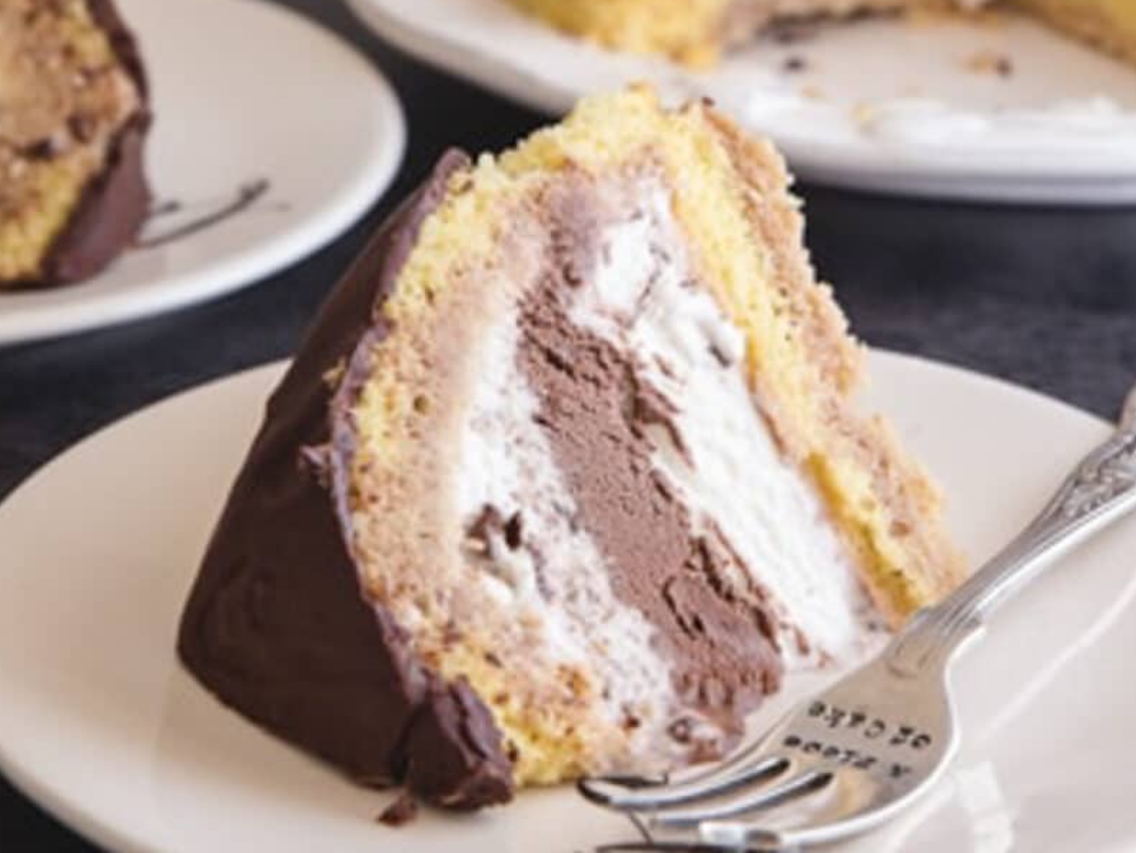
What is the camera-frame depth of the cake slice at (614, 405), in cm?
68.7
